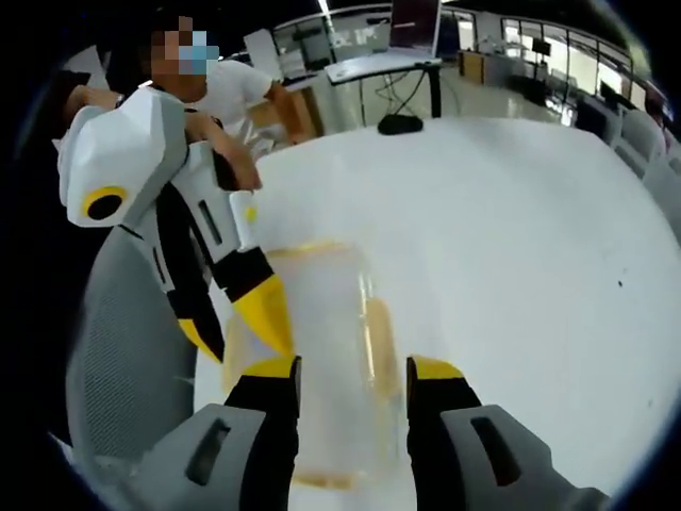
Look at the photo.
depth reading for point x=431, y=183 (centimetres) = 29.8
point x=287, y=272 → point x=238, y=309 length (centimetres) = 15.5
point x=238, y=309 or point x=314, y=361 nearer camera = point x=238, y=309
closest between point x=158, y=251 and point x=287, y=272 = point x=158, y=251
